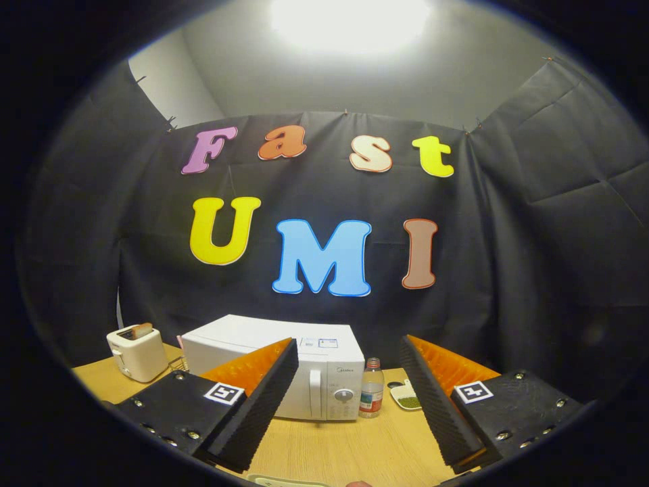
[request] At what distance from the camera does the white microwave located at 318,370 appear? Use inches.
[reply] 14.0
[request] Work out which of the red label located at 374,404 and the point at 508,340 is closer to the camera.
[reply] red label located at 374,404
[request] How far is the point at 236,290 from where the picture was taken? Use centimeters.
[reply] 77.9
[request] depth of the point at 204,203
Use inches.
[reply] 33.5
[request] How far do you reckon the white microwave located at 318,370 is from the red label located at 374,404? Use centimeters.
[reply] 18.9
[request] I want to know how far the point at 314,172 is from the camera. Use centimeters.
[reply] 84.8
